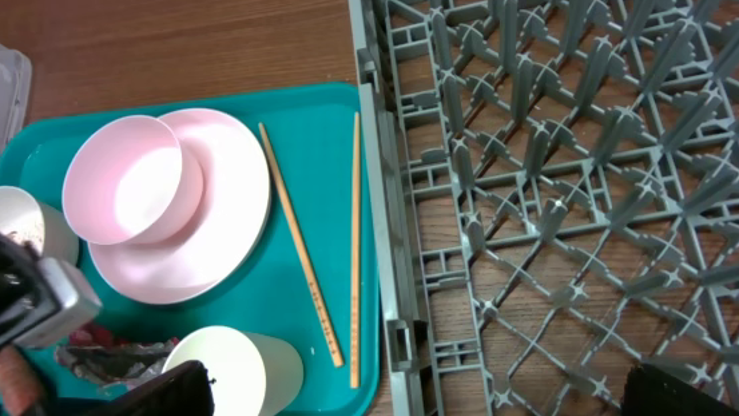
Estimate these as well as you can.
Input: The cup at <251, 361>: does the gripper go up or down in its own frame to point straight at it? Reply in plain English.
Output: To aim directly at the cup at <251, 361>, the end effector must shift, in its own frame, down.
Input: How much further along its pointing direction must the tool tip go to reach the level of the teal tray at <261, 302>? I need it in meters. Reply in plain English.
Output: Ignoring sideways offset, the teal tray at <261, 302> is ahead of the fingertips along the tool axis by 0.242 m.
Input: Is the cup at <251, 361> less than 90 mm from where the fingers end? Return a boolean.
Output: False
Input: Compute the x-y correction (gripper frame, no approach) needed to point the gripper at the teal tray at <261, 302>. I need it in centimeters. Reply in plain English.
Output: The alignment correction needed for the teal tray at <261, 302> in the gripper frame is 13.6 cm left and 14.5 cm down.
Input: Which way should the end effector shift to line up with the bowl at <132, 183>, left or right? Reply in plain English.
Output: To center on the bowl at <132, 183>, the arm must translate left.
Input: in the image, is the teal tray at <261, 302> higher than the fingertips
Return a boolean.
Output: True.
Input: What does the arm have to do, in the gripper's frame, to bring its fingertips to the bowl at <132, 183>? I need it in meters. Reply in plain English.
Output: Measured from the fingertips in gripper coordinates, the bowl at <132, 183> lies 0.282 m left, 0.067 m down and 0.330 m forward.
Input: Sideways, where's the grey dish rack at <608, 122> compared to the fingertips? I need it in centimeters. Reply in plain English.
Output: The off-center distance of the grey dish rack at <608, 122> from the gripper centerline is 12.7 cm right.
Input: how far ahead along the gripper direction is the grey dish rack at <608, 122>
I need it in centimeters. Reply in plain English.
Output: The approach-axis offset between the TCP and the grey dish rack at <608, 122> is 22.0 cm.
